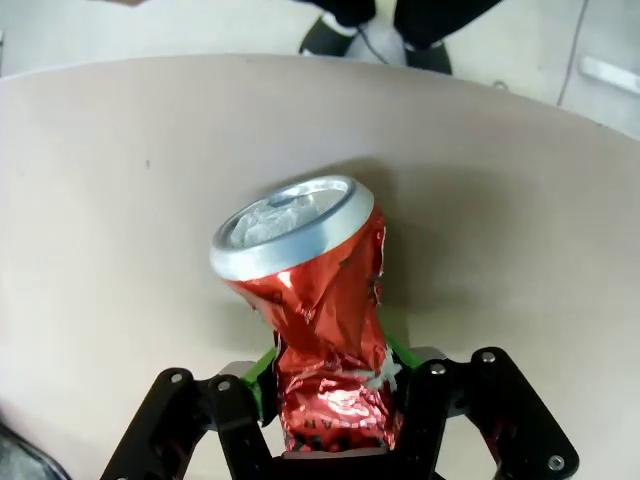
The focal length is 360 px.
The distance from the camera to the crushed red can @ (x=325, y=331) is 3.9 inches.
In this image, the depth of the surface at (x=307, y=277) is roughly 3.8 inches.
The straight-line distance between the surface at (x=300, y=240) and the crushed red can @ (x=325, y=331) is 1.0 inches.
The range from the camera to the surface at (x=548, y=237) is 4.4 inches.
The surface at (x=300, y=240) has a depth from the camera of 3.8 inches.
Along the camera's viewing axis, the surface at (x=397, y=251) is 5.1 inches out.
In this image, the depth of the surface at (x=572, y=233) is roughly 4.2 inches.
